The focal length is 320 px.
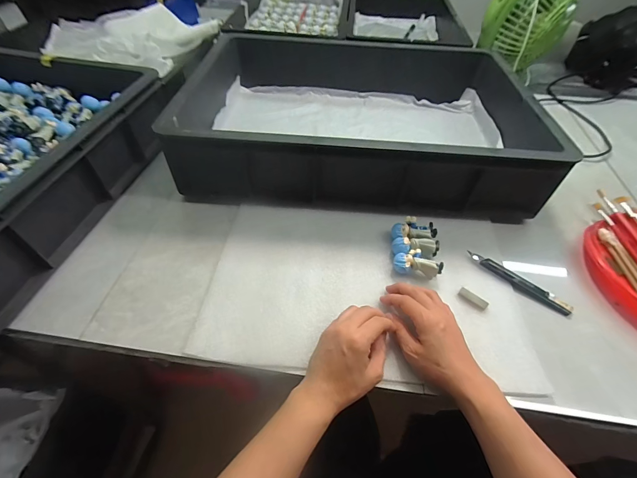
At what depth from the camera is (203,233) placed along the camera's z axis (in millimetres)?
478

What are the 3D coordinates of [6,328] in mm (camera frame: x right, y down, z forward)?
(-363, 104, 369)

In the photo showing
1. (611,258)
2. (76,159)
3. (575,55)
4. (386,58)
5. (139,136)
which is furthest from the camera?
(575,55)

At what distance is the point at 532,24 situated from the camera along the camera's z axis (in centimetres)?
71.5

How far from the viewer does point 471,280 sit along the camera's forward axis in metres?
0.434

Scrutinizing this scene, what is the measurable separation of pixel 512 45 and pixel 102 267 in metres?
0.995

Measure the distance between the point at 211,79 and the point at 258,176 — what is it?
25.2cm

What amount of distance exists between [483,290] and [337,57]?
2.077ft

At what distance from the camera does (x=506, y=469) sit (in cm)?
28.2

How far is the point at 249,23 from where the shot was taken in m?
0.931

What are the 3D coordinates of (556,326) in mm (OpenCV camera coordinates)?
(297, 110, 397)

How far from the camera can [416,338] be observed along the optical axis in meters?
0.350

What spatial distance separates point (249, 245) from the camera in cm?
46.0

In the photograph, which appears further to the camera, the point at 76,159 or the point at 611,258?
the point at 611,258

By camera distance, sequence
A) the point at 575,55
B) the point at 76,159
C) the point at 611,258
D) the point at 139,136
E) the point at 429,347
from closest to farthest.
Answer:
the point at 429,347 → the point at 76,159 → the point at 611,258 → the point at 139,136 → the point at 575,55

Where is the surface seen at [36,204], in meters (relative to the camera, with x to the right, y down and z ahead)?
(-0.340, -0.041, 0.384)

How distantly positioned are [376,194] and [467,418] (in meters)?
0.313

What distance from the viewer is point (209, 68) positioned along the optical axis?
0.575 metres

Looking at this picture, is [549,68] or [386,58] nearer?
[386,58]

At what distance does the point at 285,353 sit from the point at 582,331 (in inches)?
14.59

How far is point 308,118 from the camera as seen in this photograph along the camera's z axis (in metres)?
0.699

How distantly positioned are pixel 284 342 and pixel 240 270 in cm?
11.9

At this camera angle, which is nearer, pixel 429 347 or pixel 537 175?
pixel 429 347
